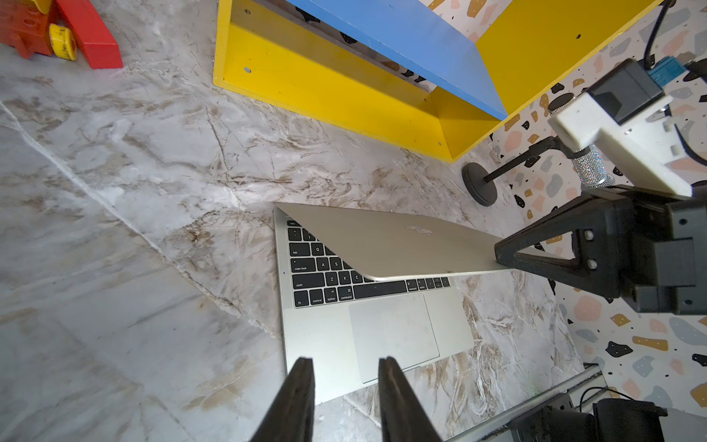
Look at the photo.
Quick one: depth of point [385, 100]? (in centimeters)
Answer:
~52 cm
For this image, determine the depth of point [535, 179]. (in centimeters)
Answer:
~73 cm
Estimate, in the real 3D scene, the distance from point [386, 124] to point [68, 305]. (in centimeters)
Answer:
~49 cm
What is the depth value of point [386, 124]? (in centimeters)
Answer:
~49 cm
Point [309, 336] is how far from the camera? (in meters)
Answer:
~0.28 m
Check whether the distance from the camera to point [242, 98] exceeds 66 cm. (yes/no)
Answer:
no
